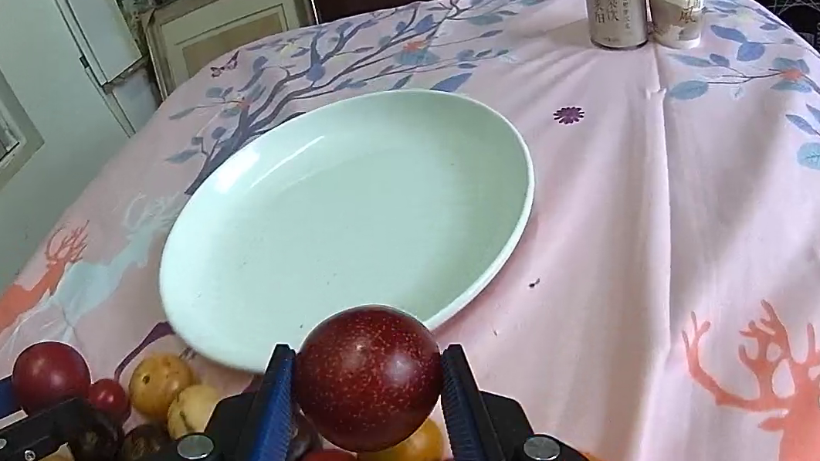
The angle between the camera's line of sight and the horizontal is 41 degrees.
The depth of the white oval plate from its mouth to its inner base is 29 millimetres.
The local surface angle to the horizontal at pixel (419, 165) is 8 degrees.
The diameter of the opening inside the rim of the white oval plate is 243 millimetres.
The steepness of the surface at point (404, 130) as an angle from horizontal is 30 degrees.
